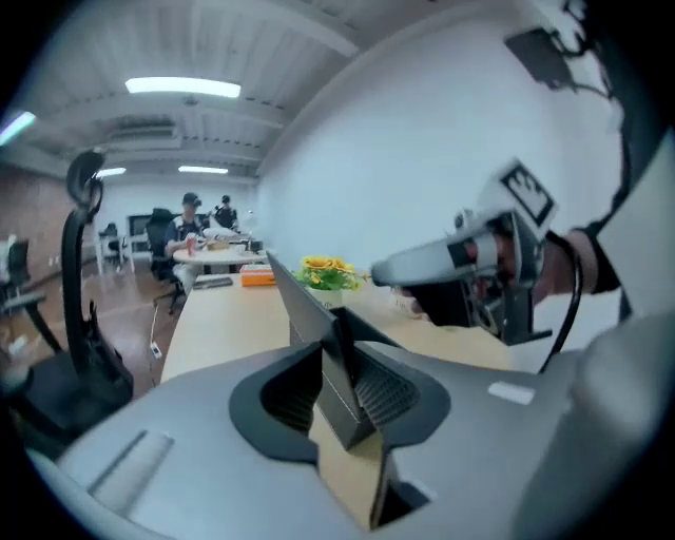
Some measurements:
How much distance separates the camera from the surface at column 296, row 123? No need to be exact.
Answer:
About 191 centimeters.
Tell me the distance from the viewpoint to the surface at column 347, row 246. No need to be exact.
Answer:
Looks like 133 centimeters.
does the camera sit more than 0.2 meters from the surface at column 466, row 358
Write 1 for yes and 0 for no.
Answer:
1
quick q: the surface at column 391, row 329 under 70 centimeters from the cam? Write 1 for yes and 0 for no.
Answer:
1
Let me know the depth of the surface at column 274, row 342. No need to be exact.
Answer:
I'd estimate 31 centimeters.
